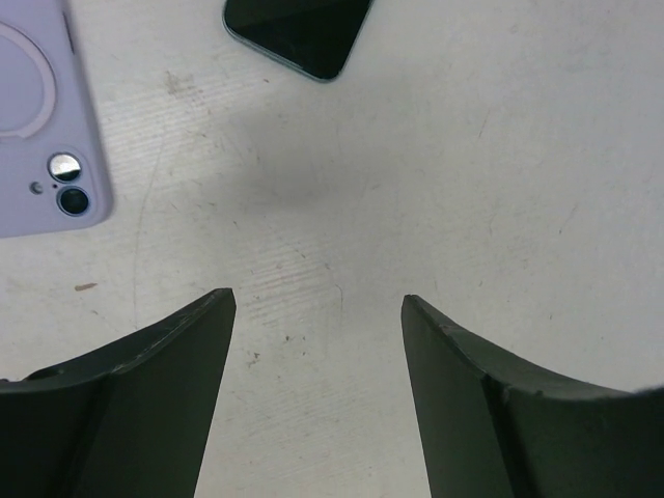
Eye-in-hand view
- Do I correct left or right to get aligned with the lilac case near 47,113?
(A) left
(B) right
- (A)
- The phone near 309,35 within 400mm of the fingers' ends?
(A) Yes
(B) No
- (A)
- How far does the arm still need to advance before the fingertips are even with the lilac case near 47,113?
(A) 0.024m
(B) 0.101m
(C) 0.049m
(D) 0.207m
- (B)
